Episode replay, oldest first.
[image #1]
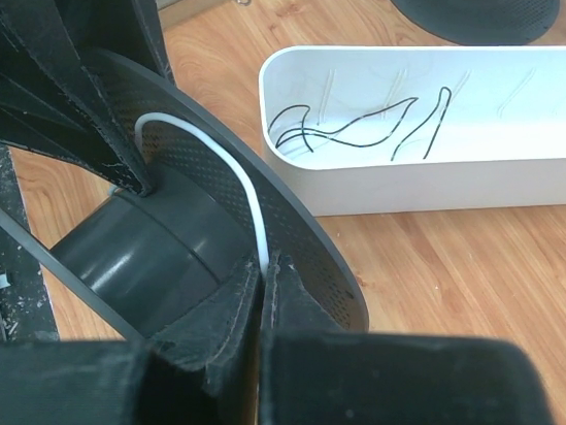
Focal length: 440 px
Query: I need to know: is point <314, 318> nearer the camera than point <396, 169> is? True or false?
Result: True
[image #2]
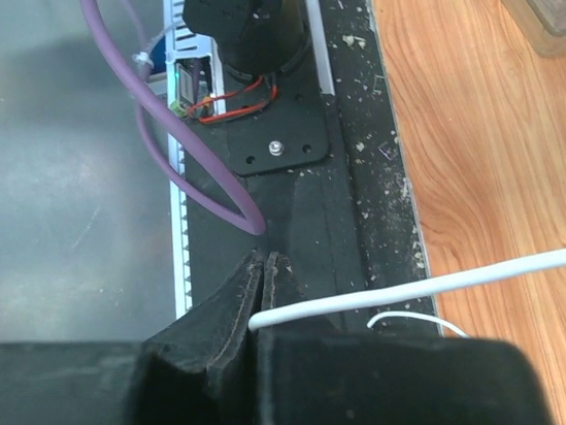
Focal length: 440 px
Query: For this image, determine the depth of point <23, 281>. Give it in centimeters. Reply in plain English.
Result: That's 33.1 cm.
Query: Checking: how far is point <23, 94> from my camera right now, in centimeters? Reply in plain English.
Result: It's about 38.1 cm away.
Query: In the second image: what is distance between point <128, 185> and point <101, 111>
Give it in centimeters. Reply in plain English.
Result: The distance is about 7.4 cm.
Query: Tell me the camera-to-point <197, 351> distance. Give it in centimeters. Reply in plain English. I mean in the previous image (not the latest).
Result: 7.1 cm from the camera.
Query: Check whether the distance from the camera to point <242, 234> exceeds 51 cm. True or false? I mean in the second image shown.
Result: False
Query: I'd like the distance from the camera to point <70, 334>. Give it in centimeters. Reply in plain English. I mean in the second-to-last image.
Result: 29.4 cm.
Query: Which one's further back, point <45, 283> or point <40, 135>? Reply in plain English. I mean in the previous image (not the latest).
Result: Point <45, 283>, I'd say.
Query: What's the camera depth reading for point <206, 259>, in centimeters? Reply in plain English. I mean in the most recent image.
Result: 30.1 cm, roughly.
